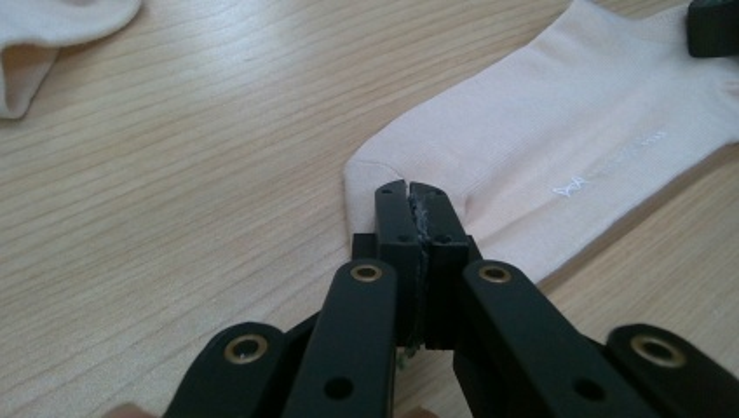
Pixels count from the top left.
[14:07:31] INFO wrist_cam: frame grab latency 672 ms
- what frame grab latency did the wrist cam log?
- It logged a frame grab latency of 672 ms.
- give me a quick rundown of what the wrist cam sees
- A black two-jaw gripper is over a pale pinkish sock lying on a light wood-grain surface. Another piece of pale fabric is partly visible in the top left corner. A black object pokes in at the top right, over the sock.
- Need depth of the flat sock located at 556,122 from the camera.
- 0.131 m
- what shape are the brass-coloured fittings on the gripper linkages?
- Round, like rings.
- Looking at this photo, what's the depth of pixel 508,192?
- 0.111 m
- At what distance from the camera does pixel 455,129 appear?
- 0.122 m
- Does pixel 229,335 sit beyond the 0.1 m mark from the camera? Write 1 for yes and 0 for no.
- 0
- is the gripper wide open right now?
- No, the jaws are closed.
